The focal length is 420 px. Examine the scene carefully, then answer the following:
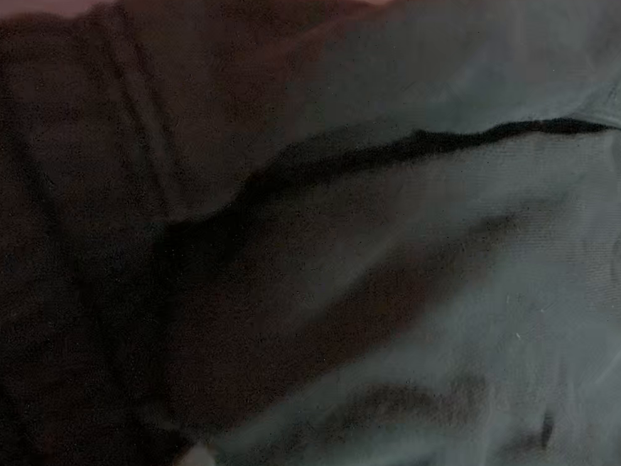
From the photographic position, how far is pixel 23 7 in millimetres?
101

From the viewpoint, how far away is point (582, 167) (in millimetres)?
144

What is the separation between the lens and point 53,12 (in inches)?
4.05

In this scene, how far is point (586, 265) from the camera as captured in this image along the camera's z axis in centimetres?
14.1

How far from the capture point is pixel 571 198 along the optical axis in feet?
0.46
